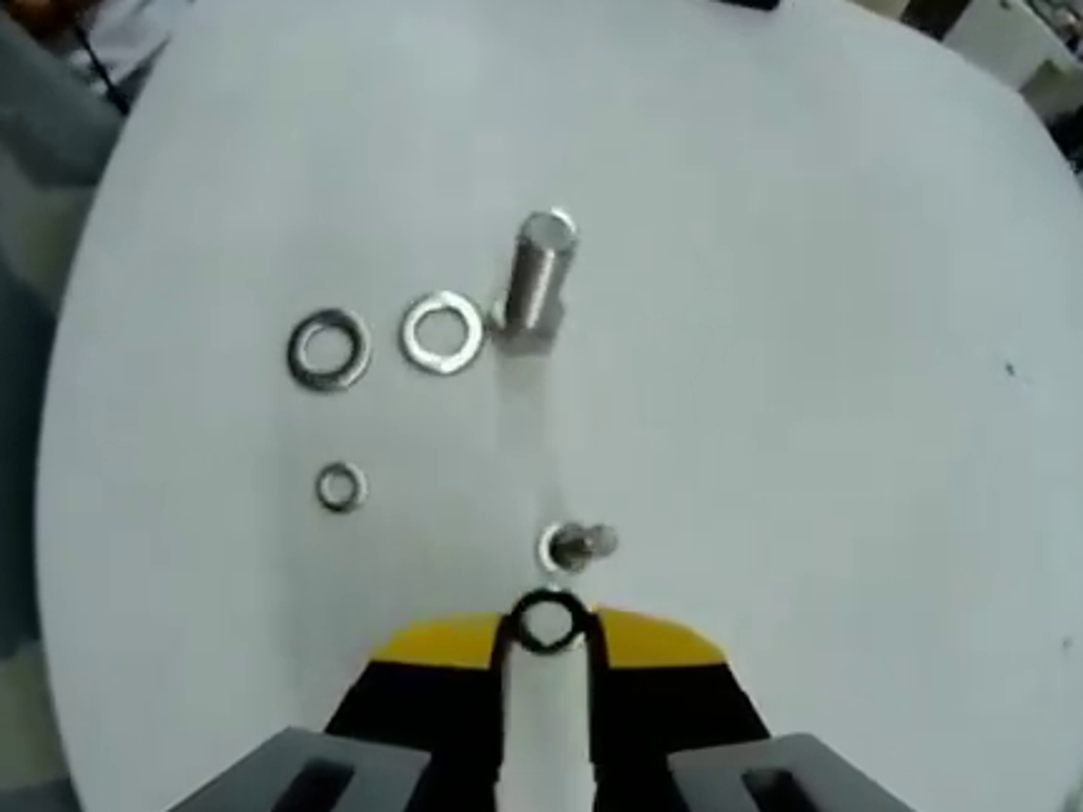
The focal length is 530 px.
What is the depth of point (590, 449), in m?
0.21
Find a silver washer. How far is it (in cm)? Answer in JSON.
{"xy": [342, 482], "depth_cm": 19.1}
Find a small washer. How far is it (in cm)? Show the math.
Location: (442, 364)
Opposite edges: (402, 333), (482, 333)
Size in pixels = 482 − 402 = 80 px
Actual size ≈ 3.3 cm
Distance from the camera = focal length × actual size ÷ size in pixels = 530 × 3.3 ÷ 80 = 21.9 cm
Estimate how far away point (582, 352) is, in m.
0.22
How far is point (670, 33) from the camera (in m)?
0.33
